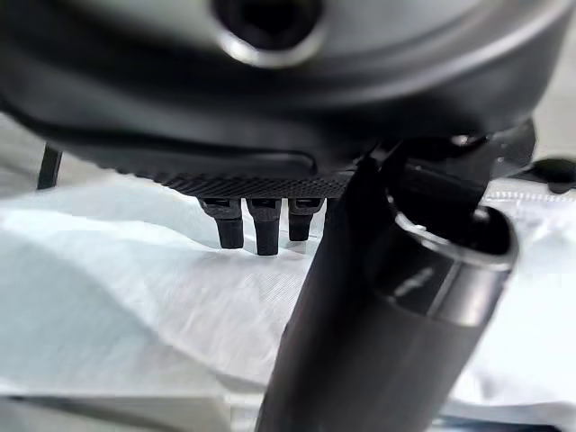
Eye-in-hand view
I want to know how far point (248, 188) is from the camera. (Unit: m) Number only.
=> 0.090
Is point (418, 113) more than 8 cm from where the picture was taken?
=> nope
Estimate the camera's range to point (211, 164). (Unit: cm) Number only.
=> 7.0
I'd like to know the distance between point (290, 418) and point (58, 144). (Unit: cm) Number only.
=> 10.3
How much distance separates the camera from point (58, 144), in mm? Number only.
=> 70
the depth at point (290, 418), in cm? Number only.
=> 8.7
